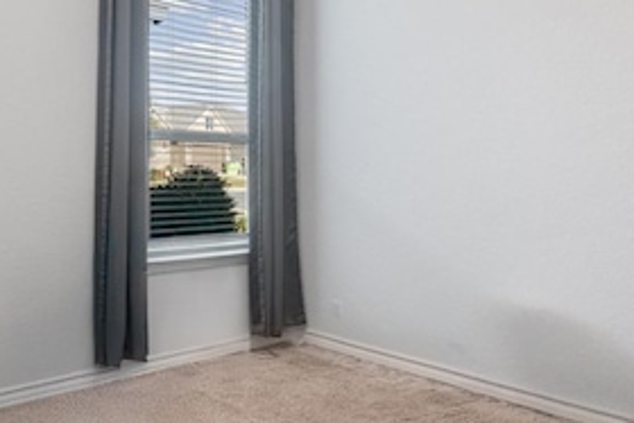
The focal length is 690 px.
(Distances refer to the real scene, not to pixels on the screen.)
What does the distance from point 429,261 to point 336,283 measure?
76 cm

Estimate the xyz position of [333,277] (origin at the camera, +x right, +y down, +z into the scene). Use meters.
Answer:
(0.11, 0.40, 4.36)

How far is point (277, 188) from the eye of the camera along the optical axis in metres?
4.33

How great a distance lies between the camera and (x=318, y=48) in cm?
436

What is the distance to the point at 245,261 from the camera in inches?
173

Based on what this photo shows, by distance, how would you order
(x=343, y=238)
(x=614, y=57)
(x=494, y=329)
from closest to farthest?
(x=614, y=57)
(x=494, y=329)
(x=343, y=238)

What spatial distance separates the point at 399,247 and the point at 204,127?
1.39 m

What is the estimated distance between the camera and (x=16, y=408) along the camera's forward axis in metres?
3.34

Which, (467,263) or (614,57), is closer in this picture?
(614,57)

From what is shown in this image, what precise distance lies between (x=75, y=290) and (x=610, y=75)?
109 inches

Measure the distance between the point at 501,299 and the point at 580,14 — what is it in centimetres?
140

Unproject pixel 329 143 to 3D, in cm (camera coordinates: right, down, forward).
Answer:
(8, -43, 432)

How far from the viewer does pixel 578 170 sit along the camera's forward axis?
3.11m

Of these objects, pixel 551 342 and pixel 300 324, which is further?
pixel 300 324

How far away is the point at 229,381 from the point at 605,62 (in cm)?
244

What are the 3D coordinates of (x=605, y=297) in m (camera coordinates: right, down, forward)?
(1.25, 0.37, 3.04)

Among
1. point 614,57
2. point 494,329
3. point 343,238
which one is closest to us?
point 614,57

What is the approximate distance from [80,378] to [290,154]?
1815 millimetres

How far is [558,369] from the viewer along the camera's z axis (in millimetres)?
3229

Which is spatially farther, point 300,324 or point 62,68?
point 300,324

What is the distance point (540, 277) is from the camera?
10.8 ft

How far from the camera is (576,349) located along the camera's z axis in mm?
3157

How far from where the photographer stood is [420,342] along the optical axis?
152 inches
